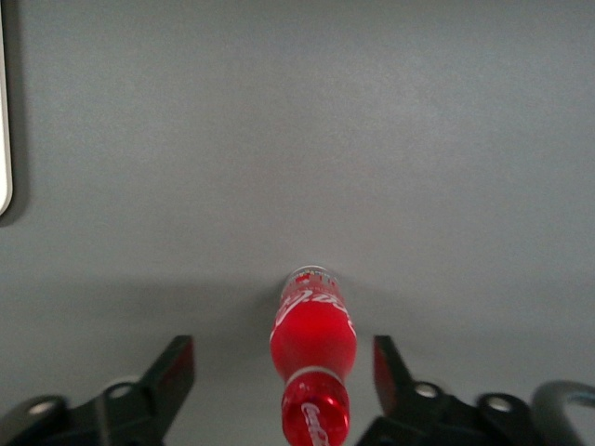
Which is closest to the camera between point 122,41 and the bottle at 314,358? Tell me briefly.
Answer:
The bottle at 314,358, I think.
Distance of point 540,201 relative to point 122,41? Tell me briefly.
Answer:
Roughly 389 mm.
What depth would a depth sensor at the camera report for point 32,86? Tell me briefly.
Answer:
307 mm, roughly.
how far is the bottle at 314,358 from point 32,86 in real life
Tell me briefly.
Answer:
The distance is about 331 mm.
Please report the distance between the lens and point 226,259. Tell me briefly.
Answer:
Roughly 319 mm.
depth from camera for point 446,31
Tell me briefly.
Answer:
That's 302 mm.
